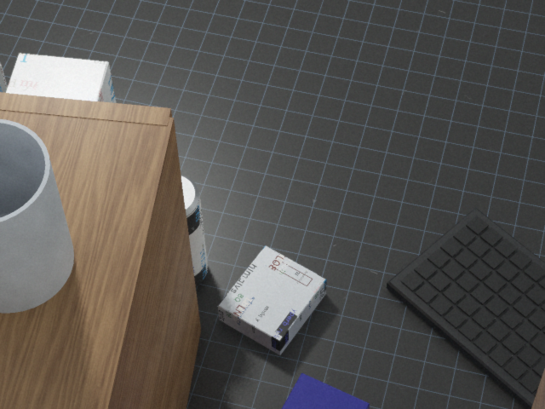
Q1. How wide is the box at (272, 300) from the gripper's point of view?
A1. 0.08 m

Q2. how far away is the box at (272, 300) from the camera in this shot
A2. 1.25 m

